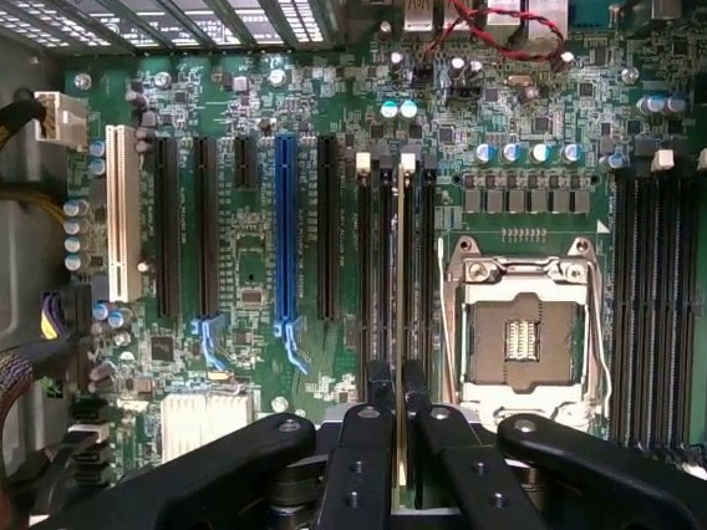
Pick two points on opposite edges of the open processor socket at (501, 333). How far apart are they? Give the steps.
Actual size ≈ 7.4 cm
Opposite edges: (448, 333), (600, 333)
Apparent size = 600 - 448 = 152 px
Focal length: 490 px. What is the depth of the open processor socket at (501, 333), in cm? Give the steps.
Depth = focal length × actual size / apparent size = 490 × 7.4 / 152 = 23.9 cm
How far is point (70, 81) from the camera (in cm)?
24.7
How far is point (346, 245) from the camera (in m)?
0.24
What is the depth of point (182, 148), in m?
0.25
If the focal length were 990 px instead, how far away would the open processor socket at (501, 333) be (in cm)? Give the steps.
Depth = focal length × actual size / apparent size = 990 × 7.4 / 152 = 48.2 cm
